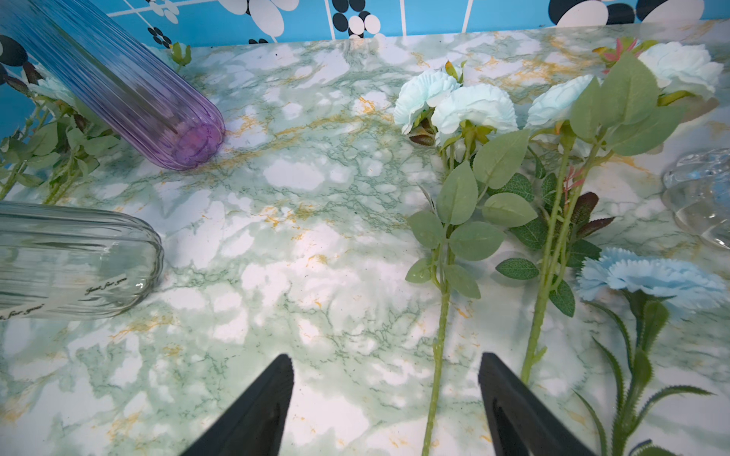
In the camera view, is neither 'the gripper is left of the blue bloom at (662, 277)' nor 'the blue bloom is right of the gripper' false?
A: no B: yes

B

If the image is turned a quarter turn counterclockwise, does the purple vase end up lower or higher than the blue bloom?
A: higher B: lower

B

Someone ordered these by distance from the lens, farthest first: the blue bloom, then the purple vase. Is that wrong or correct?
A: wrong B: correct

A

If someone viewed this photo upside down, would the purple vase look lower than the blue bloom to them?
A: yes B: no

A

Starting from the centre of the picture, which direction leads toward the purple vase, left or right?
A: right B: left

B

If the camera's view of one object were obstructed by the other after lining them up, which would be doing the obstructing, the purple vase or the blue bloom?
A: the purple vase B: the blue bloom

B

